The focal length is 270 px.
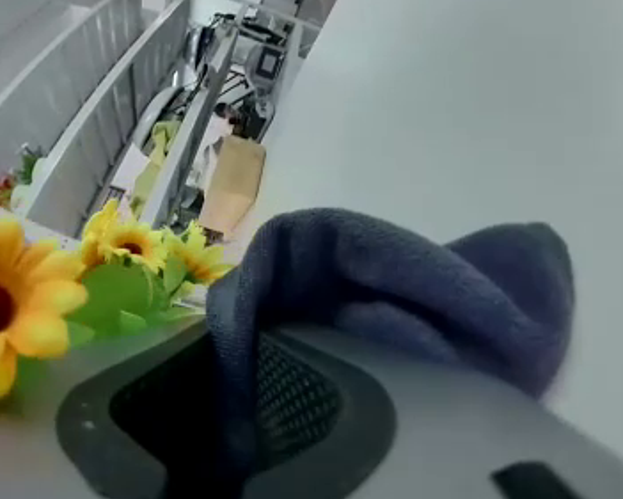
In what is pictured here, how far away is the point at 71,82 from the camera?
929 mm

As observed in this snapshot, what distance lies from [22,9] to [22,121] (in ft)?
5.289

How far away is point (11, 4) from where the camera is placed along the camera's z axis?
0.626 m

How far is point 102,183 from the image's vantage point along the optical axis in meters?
1.152

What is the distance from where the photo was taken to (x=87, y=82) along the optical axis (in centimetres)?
108.6

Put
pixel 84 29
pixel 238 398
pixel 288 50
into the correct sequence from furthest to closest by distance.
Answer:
pixel 288 50, pixel 84 29, pixel 238 398

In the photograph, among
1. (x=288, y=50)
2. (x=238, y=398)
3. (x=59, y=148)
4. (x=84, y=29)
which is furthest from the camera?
(x=288, y=50)

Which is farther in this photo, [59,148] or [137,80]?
[137,80]

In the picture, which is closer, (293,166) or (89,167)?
(293,166)

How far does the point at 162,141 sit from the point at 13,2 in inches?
85.11

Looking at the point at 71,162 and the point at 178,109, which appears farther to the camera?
the point at 178,109

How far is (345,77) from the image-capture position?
228mm

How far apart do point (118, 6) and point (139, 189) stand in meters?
1.414

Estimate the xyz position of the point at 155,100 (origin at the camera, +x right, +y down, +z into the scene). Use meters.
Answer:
(-0.723, -0.701, 0.989)

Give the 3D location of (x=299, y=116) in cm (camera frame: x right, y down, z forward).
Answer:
(-1.0, -18.0, 33.9)

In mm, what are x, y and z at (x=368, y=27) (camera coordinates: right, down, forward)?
(63, -190, 194)

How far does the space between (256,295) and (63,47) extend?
166.9 cm

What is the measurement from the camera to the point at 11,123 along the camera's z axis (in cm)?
61.0

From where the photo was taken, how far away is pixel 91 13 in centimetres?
76.7

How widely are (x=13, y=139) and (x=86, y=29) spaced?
78.3 cm

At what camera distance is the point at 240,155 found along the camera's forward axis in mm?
438

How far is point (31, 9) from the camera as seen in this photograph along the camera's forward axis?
834 millimetres

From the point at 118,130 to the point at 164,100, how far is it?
0.408m
